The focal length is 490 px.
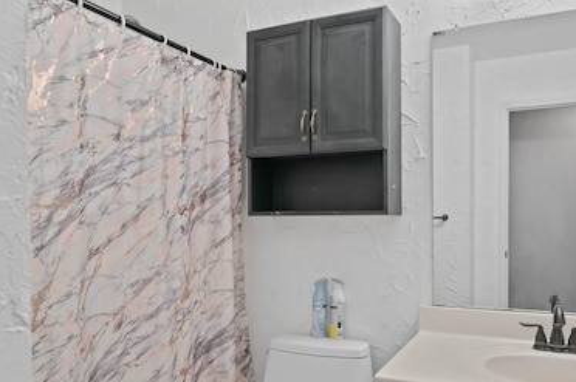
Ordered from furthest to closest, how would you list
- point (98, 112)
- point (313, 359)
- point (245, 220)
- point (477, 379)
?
1. point (245, 220)
2. point (313, 359)
3. point (98, 112)
4. point (477, 379)

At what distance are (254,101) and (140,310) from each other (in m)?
0.90

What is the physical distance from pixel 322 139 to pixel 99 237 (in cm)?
84

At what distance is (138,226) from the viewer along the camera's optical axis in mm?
1741

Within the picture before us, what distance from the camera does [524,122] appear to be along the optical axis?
5.63 ft

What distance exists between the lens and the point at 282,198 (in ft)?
7.30

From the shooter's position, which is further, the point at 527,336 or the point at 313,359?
the point at 313,359

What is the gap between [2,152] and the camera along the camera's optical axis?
16.9 inches

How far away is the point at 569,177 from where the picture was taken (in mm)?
1645

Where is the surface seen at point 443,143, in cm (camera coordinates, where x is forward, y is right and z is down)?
(185, 60, -18)

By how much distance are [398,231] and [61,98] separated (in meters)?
1.24

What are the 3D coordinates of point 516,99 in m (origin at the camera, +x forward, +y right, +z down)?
(1.73, 0.83, -0.33)

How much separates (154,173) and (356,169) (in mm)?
796

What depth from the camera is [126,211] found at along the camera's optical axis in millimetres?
1703

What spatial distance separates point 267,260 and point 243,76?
2.72ft

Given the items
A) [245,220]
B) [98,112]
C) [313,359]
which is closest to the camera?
[98,112]

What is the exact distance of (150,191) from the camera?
1791 mm

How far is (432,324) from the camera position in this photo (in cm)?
181

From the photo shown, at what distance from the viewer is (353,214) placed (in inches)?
72.8

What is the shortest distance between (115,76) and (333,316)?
1.20 meters

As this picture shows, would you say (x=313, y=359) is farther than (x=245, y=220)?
No

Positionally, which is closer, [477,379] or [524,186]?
[477,379]

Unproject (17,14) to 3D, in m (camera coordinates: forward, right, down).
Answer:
(0.46, -0.23, -0.15)
